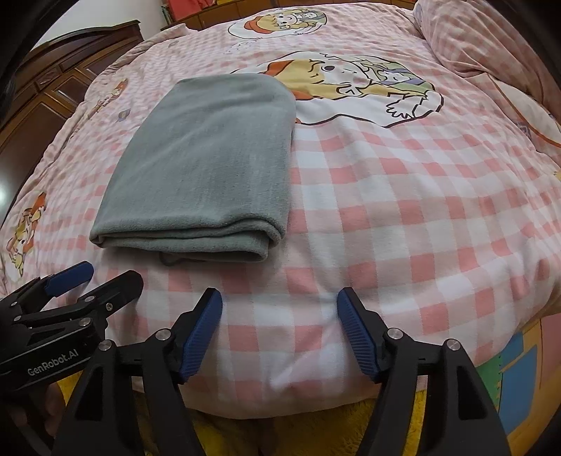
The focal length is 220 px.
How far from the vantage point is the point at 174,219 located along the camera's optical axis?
0.104m

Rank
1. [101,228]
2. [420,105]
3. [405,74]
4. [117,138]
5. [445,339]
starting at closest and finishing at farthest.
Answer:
[445,339], [101,228], [420,105], [405,74], [117,138]

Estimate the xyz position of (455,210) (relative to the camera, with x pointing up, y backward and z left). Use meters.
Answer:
(0.016, -0.105, -0.113)

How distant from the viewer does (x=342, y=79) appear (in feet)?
0.723

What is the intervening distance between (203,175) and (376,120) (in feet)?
0.516

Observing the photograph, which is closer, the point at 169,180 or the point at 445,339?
the point at 445,339

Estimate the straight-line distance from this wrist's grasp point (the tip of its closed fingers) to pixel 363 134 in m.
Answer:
0.130

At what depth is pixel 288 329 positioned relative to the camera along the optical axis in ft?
0.325

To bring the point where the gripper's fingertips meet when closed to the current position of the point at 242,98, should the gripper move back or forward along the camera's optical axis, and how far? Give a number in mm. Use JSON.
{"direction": "forward", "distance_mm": 27}

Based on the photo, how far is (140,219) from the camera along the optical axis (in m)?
0.108

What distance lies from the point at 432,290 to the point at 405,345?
0.048 meters

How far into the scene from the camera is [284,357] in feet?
0.305

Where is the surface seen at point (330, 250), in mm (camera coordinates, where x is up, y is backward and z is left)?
(-8, -113, -27)

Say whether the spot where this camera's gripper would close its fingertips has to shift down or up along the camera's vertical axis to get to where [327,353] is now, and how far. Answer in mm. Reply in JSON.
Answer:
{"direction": "down", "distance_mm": 20}

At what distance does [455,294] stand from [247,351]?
118mm

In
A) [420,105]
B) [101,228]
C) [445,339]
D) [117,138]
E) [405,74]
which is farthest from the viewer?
[117,138]

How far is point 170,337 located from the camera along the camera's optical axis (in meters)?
0.070

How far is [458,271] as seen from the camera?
0.308 ft

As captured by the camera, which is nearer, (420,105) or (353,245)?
(353,245)

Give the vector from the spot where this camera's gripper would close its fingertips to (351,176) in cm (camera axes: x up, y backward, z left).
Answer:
(7.5, 0.0, -4.4)

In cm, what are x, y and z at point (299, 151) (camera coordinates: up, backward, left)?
(6.2, -15.1, -1.4)

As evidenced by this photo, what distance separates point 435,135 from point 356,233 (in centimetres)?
13.7

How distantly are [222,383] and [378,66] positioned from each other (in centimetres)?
42.0

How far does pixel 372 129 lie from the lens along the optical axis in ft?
0.492

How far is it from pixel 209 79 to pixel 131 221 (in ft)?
0.554

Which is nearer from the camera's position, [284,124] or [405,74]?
[284,124]

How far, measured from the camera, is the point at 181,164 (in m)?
0.130
